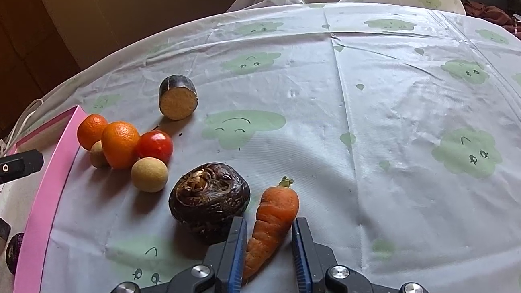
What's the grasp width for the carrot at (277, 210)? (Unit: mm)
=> about 16 mm
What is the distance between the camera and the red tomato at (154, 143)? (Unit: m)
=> about 0.173 m
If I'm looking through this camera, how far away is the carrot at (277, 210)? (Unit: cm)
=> about 12.1 cm
